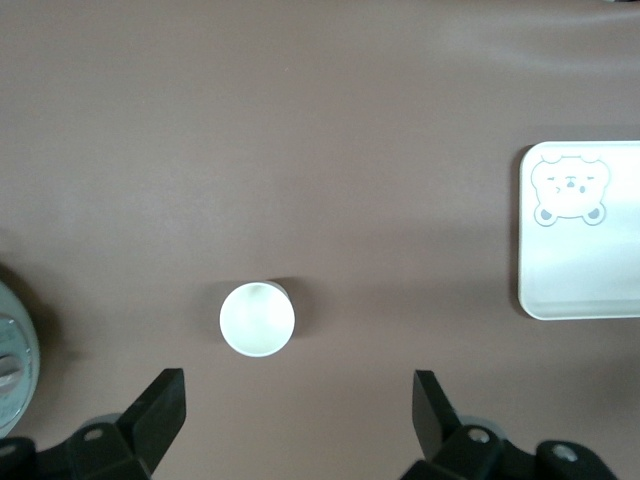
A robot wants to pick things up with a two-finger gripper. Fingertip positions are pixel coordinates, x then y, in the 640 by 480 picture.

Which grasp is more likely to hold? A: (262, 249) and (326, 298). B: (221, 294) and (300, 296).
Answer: B

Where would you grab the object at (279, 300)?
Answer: [[224, 294], [297, 330]]

